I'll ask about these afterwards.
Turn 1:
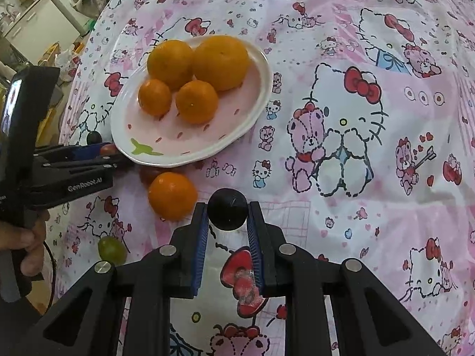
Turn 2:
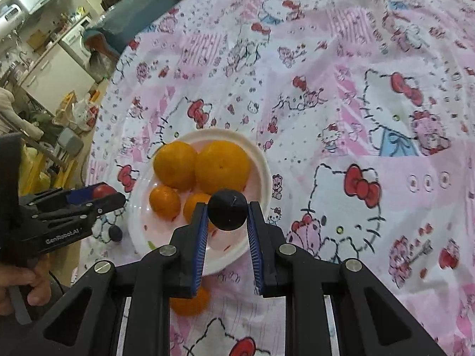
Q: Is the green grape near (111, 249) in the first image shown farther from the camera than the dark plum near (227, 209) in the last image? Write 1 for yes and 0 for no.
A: 1
